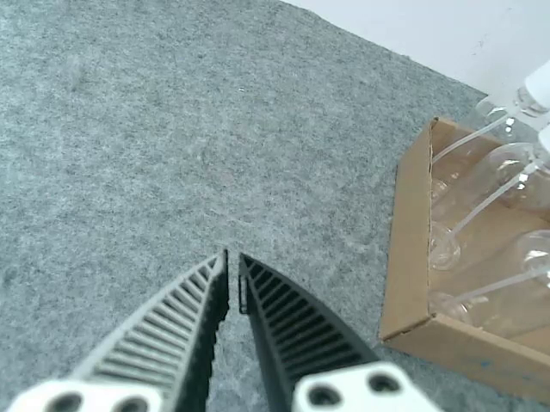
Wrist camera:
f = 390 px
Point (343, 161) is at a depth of 39.0 cm.
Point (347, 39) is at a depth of 46.3 cm.
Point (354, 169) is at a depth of 38.9 cm.
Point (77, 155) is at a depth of 31.8 cm.
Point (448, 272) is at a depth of 33.7 cm.
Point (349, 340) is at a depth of 9.1 cm.
